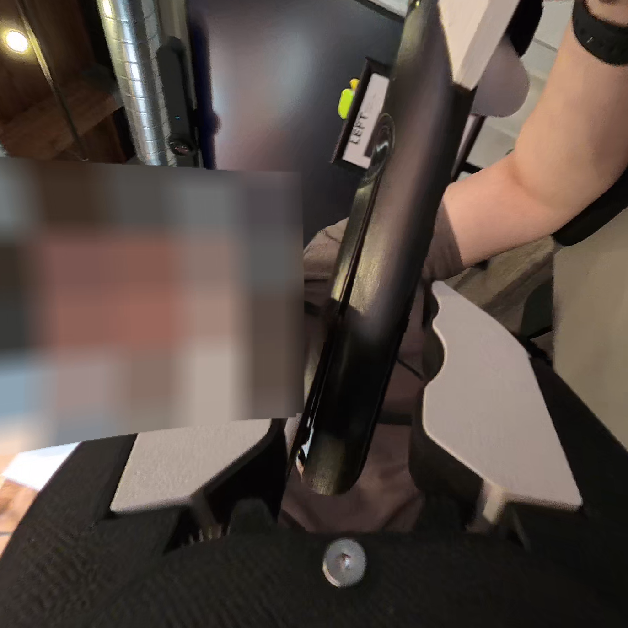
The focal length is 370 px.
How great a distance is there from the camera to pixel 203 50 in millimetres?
1507

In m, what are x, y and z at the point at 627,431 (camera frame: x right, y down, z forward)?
(0.215, 0.079, 0.228)

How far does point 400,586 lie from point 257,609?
1.8 centimetres

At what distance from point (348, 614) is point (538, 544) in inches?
1.20

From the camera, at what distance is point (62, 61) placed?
294.0cm

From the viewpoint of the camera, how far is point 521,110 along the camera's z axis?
2208mm

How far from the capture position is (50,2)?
2642 mm

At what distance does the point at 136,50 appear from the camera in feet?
8.304

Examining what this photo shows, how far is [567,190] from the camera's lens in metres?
0.320

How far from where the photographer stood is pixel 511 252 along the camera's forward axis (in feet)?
7.013

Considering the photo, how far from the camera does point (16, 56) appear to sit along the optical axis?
266.4cm

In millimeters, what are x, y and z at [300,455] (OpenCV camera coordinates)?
(-3, 51, 136)

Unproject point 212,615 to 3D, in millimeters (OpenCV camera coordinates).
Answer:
(-12, 37, 48)

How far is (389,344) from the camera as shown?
0.118m
